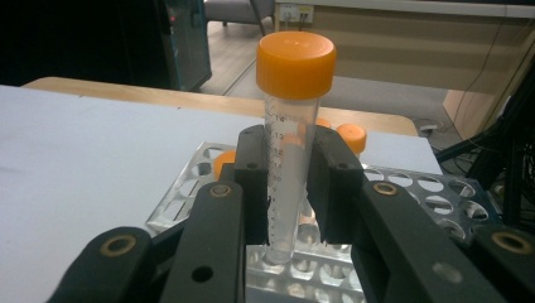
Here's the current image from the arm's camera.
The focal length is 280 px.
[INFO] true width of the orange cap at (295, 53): 2 centimetres.
